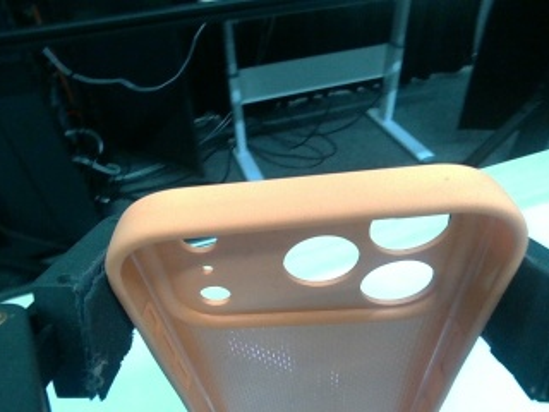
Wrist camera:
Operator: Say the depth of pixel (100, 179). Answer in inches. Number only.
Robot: 52.6
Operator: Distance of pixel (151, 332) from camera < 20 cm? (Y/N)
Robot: Y.
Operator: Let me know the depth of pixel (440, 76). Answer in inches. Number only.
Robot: 88.8
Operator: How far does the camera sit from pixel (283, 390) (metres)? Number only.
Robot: 0.112
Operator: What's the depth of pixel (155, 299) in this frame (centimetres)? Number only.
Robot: 8.1
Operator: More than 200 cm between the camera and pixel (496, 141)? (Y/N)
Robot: N.
